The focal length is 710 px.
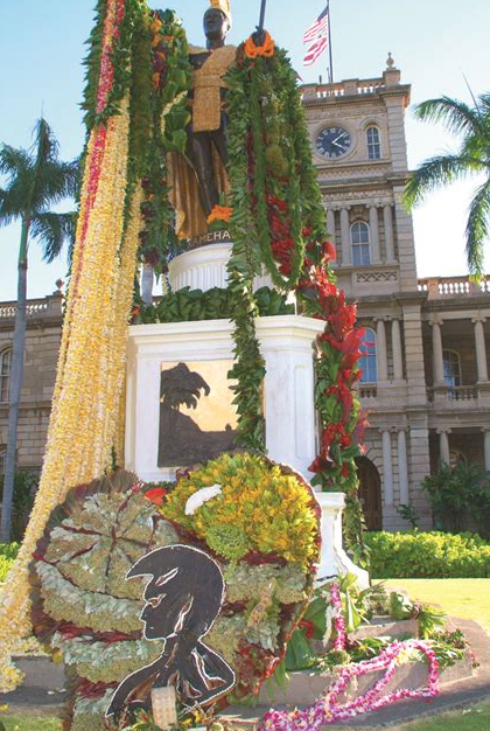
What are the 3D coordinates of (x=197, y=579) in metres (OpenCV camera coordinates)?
(-0.21, 0.95, 3.17)

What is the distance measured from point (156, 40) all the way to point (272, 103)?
1435 mm

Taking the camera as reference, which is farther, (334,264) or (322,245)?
(334,264)

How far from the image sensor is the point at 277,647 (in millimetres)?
3237

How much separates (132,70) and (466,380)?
94.4 ft

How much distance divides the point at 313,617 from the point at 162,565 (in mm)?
1821

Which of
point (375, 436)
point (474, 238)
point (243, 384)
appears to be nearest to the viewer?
point (243, 384)

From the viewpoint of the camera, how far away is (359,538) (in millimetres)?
6510

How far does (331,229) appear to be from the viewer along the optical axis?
1276 inches

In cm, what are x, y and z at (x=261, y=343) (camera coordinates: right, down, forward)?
(15, -19, 622)

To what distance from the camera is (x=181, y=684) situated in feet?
10.1

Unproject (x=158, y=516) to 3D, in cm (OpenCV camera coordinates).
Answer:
(-41, 72, 338)

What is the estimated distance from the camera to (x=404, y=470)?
2861 centimetres

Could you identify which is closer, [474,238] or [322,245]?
[322,245]

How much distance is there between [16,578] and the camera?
17.4ft

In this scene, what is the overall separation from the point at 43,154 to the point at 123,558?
2331 centimetres

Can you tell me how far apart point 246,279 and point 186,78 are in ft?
7.71

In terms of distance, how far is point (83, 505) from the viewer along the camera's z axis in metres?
3.47

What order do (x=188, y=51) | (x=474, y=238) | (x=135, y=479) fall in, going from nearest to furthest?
(x=135, y=479) < (x=188, y=51) < (x=474, y=238)

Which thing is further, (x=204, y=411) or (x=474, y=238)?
(x=474, y=238)

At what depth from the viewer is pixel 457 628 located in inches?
235

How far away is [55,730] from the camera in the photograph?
3928 millimetres

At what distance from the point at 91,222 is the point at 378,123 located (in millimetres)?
29868
